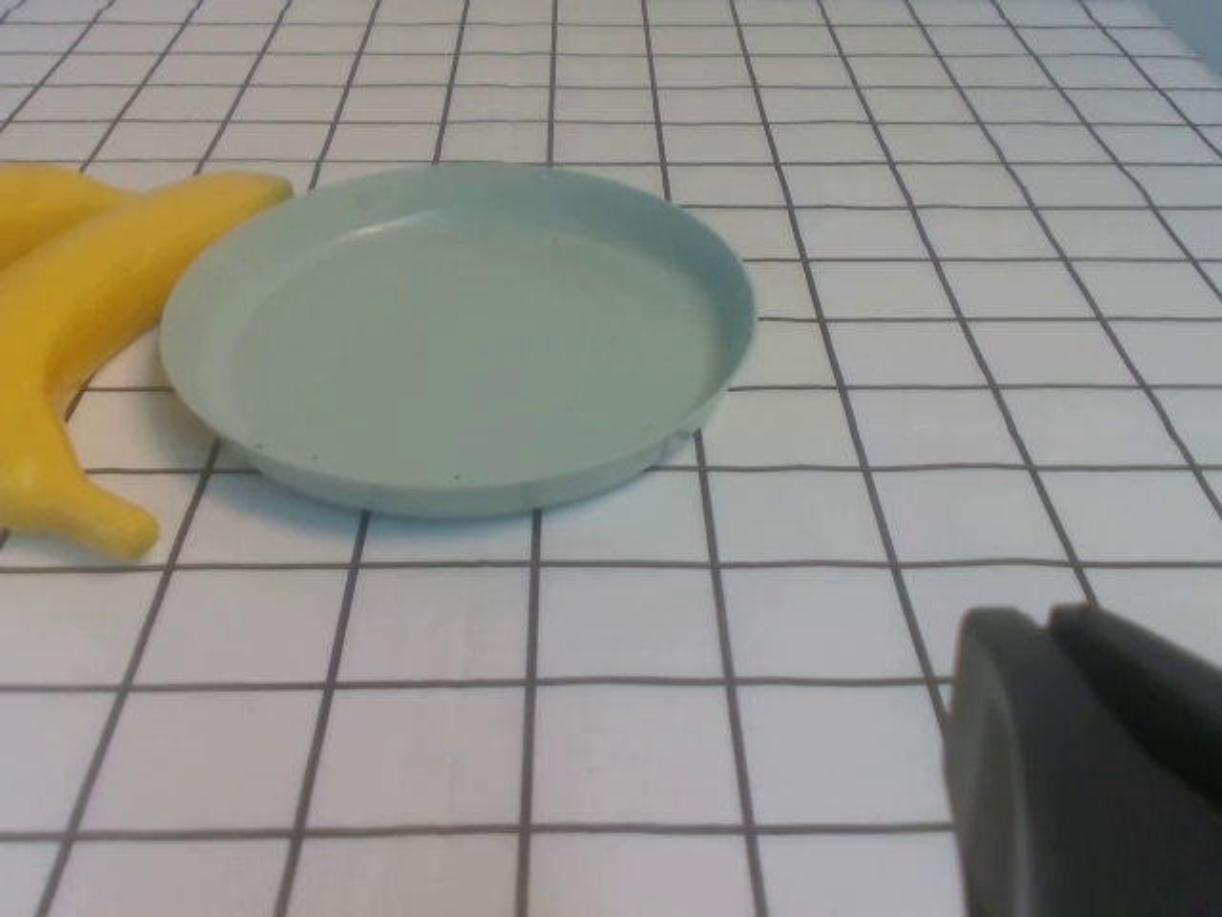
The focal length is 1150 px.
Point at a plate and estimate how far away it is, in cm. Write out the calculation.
Pixel: (430, 339)
Opposite edges: (161, 340), (749, 340)
Span in the image = 749 − 161 = 588 px
Physical span ≈ 18.5 cm
Distance = focal length × physical span / span in the image = 1150 × 18.5 / 588 = 36.2 cm
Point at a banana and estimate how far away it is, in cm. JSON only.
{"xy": [90, 287], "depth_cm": 36.4}
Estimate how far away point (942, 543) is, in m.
0.323
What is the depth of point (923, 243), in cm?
45.5
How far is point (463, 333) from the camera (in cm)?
39.3
